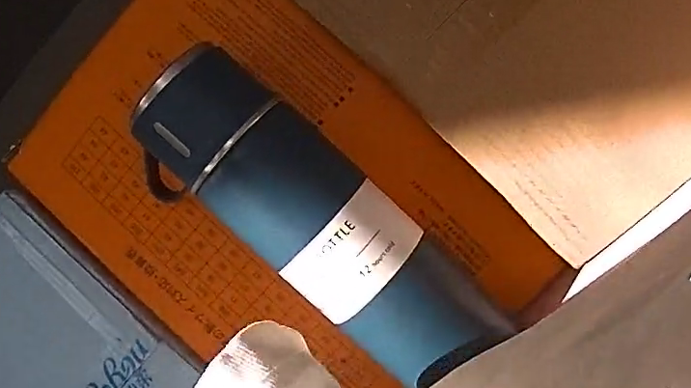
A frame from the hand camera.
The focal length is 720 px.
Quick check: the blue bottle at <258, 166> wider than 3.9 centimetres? yes
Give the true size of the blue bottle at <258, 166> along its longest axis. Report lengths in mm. 189 millimetres.
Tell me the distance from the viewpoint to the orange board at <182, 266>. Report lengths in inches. Looks like 16.3 inches.
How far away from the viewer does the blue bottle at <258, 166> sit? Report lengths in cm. Approximately 32.1 centimetres.
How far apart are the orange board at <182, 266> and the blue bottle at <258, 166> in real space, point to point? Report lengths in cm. roughly 11.2 centimetres
